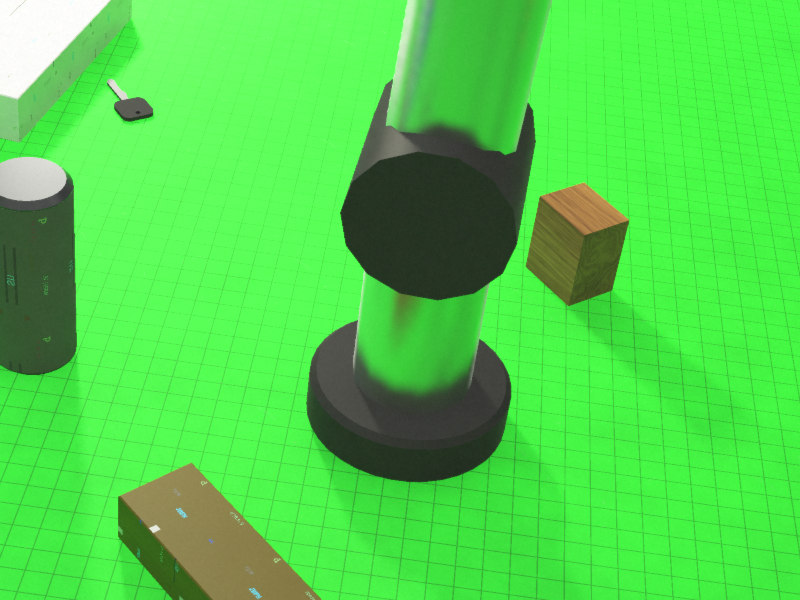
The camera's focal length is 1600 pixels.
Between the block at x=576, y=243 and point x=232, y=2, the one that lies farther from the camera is point x=232, y=2.
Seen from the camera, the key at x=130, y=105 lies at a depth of 1.25 m.
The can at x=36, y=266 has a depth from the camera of 0.95 m.
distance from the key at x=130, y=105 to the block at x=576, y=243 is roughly 0.38 m
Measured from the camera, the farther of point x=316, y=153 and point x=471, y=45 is point x=316, y=153.
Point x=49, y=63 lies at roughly 1.22 m from the camera.
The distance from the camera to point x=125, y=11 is 1.34 m.
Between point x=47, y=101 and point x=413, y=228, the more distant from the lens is point x=47, y=101.
